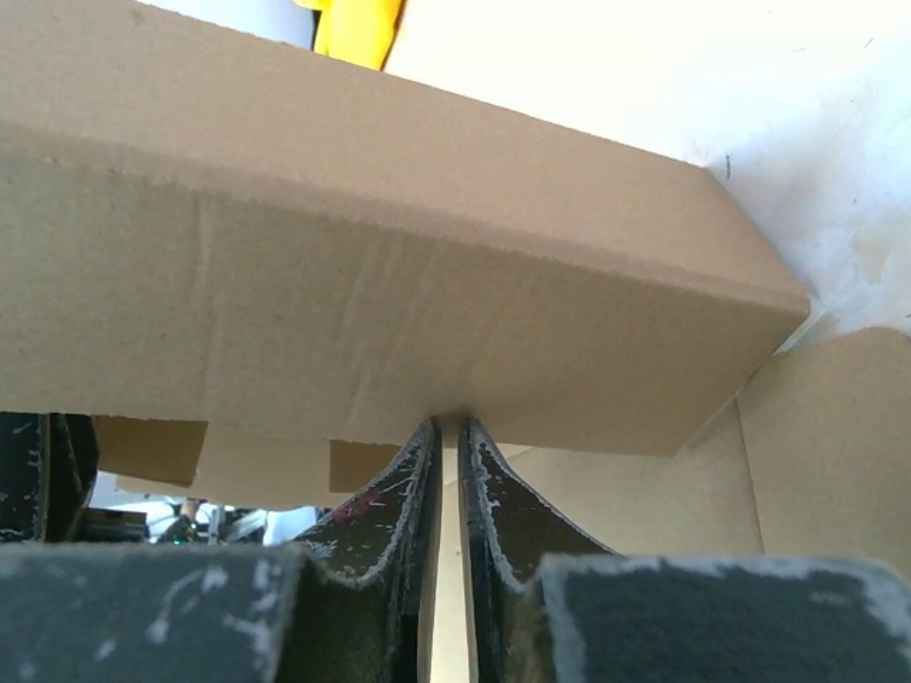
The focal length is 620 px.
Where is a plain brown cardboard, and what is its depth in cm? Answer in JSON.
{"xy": [204, 226], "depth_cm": 9.2}
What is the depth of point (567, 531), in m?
0.082
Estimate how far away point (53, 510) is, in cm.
15.8
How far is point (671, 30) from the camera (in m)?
0.203
